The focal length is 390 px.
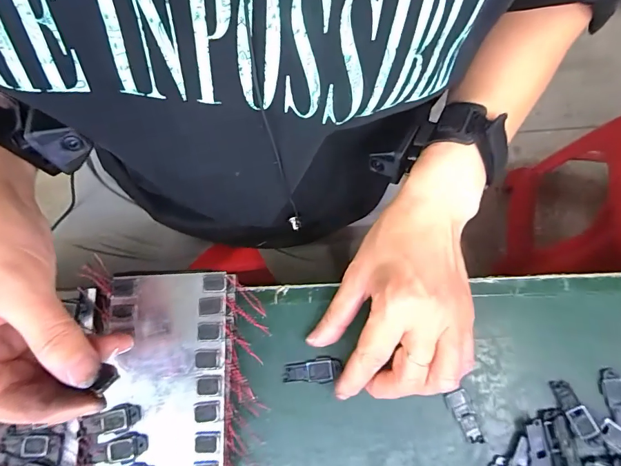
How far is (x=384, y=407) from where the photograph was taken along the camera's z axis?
10.47 inches

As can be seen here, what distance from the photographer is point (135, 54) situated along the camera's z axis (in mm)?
176

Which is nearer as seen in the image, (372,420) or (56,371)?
(56,371)

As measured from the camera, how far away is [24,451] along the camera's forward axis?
0.846 ft

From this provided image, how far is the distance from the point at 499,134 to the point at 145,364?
28.4cm

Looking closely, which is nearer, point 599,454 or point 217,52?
point 217,52

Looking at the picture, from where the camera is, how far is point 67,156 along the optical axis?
0.242 m

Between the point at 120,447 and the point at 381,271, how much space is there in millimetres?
199

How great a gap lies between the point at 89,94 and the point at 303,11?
11.2 centimetres

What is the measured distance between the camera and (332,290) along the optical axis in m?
0.288

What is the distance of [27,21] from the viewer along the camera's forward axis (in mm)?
160

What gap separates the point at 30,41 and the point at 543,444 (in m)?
0.358

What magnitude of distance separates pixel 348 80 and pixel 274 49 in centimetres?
3.6

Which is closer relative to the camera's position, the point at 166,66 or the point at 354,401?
the point at 166,66

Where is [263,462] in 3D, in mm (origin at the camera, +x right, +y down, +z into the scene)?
(-32, 156, 262)

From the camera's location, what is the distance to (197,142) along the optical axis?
220mm

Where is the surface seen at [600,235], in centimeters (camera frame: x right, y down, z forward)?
(48.7, 0.4, 64.9)

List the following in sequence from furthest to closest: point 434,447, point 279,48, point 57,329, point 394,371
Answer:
point 434,447
point 394,371
point 57,329
point 279,48

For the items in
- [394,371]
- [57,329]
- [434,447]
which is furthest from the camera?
[434,447]

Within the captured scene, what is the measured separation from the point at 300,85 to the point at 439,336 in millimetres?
162

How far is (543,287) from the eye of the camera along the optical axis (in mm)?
279

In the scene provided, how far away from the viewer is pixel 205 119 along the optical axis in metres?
0.205

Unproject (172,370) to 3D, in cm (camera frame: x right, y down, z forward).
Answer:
(-9.2, 9.2, 25.9)
